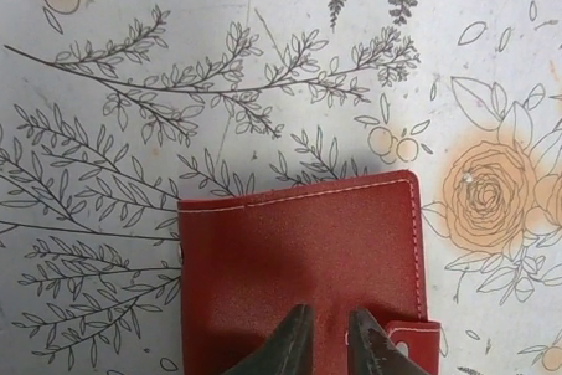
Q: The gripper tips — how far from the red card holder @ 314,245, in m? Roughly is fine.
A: roughly 0.03 metres
